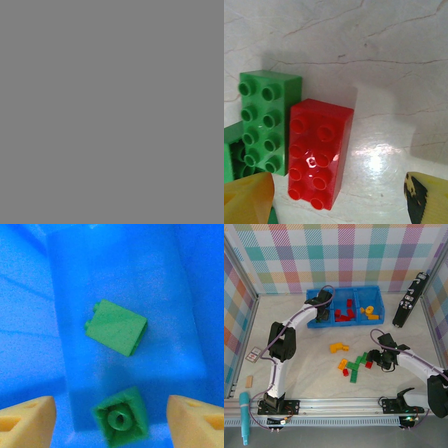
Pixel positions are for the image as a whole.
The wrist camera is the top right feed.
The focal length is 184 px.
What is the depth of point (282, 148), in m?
0.11
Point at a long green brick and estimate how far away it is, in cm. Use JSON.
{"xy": [268, 121], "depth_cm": 10.8}
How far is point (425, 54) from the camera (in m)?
0.09
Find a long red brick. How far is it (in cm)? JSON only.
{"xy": [317, 154], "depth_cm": 10.1}
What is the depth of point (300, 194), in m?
0.11
